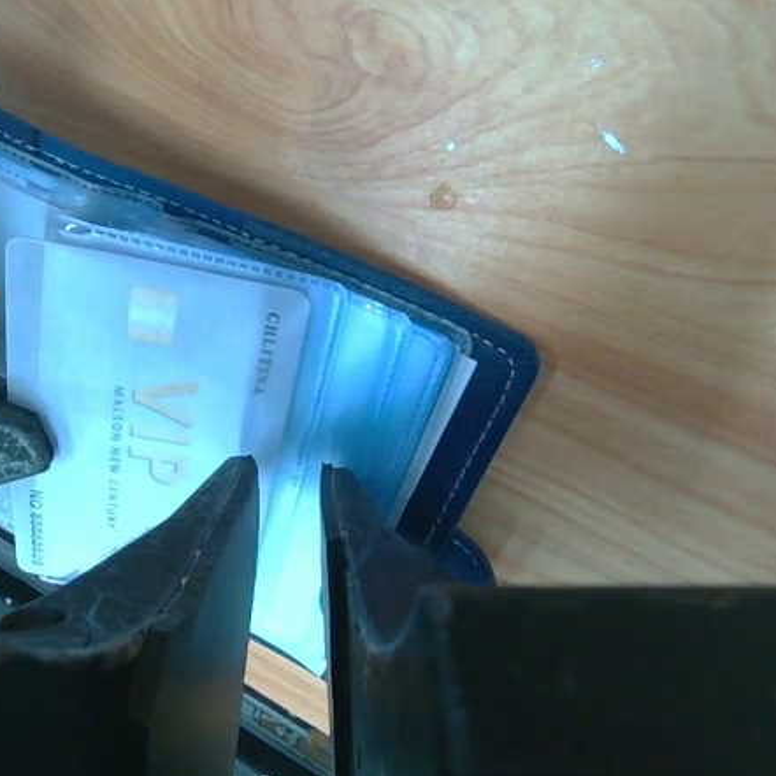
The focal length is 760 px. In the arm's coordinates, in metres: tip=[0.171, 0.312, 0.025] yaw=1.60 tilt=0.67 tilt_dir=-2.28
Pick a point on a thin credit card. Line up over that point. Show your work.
Thin credit card: at (157, 344)
Spot straight below the gripper: (293, 471)
Offset right in the image ≈ -0.023 m
Offset up in the image ≈ 0.027 m
Image right, in the arm's axes = (cos(yaw), sin(yaw)) = (cos(1.60), sin(1.60)) = (-0.029, 1.000)
Image up, in the arm's axes = (-sin(yaw), cos(yaw)) = (-1.000, -0.029)
Move = offset right · image right + offset up · image up = -0.023 · (-0.029, 1.000) + 0.027 · (-1.000, -0.029) = (-0.026, -0.024) m
New position = tip + move = (0.171, 0.312) + (-0.026, -0.024) = (0.145, 0.288) m
Distance to move = √((-0.026)² + (-0.024)²) = 0.035 m
Lined up before the move (within 0.02 m)? 0.035 ≥ 0.02, so no
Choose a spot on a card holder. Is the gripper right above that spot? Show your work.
Card holder: at (136, 204)
Spot straight below the gripper: (293, 471)
Offset right in the image ≈ -0.031 m
Offset up in the image ≈ 0.051 m
Image right, in the arm's axes = (cos(yaw), sin(yaw)) = (cos(1.60), sin(1.60)) = (-0.029, 1.000)
Image up, in the arm's axes = (-sin(yaw), cos(yaw)) = (-1.000, -0.029)
Move = offset right · image right + offset up · image up = -0.031 · (-0.029, 1.000) + 0.051 · (-1.000, -0.029) = (-0.050, -0.032) m
New position = tip + move = (0.171, 0.312) + (-0.050, -0.032) = (0.121, 0.280) m
Distance to move = √((-0.050)² + (-0.032)²) = 0.059 m
Lined up (within 0.02 m)? 0.059 ≥ 0.02, so no
